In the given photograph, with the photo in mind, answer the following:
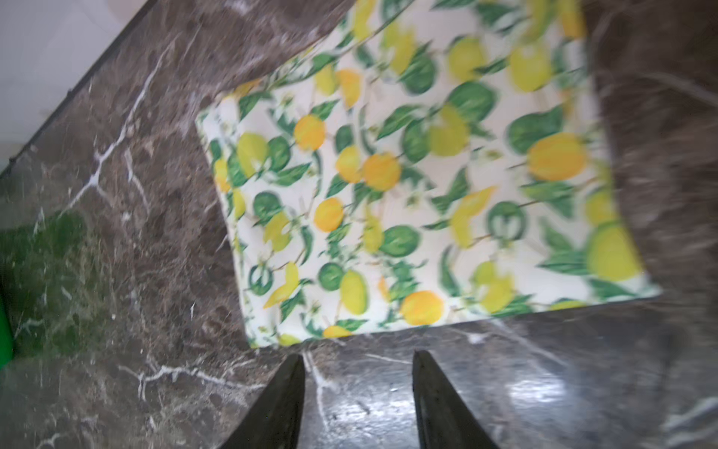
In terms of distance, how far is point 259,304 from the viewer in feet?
0.57

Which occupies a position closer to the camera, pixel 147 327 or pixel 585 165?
pixel 585 165

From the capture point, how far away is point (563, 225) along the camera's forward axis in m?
0.12

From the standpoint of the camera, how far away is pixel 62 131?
30.4 centimetres

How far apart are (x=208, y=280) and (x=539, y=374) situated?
26.4cm

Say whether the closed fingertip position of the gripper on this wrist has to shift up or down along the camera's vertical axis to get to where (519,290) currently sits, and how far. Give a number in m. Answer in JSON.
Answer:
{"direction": "up", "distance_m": 0.019}

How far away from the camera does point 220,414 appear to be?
0.795 feet

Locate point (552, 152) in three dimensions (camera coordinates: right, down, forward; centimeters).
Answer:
(9.2, -3.1, 11.9)

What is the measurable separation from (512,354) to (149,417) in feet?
1.25

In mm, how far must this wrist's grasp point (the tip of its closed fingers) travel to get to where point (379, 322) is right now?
57

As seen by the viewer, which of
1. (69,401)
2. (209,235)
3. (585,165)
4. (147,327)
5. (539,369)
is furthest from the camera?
(69,401)

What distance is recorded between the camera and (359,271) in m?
0.15

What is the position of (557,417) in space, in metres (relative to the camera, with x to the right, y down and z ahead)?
(0.113, 0.104, 0.143)

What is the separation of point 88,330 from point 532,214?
1.595ft

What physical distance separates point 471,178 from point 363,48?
95 mm

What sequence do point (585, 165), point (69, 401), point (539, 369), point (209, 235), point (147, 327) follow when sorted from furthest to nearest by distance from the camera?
point (69, 401) → point (147, 327) → point (209, 235) → point (539, 369) → point (585, 165)

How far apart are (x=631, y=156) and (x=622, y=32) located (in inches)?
2.23

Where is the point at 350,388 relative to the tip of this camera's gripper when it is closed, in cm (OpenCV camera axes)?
(-0.6, 6.6, 9.6)

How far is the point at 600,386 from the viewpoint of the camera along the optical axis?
0.14 meters

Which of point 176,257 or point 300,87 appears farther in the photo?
point 176,257

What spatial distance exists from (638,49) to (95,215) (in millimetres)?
482

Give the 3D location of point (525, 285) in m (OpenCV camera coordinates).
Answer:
(0.081, 0.028, 0.122)

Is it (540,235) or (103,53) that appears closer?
(540,235)

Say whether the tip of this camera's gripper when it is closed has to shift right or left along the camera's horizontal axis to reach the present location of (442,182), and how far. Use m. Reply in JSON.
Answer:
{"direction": "right", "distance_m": 0.047}

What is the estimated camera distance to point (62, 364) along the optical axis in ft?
1.14

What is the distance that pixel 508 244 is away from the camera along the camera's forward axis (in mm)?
125

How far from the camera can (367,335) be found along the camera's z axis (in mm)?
182
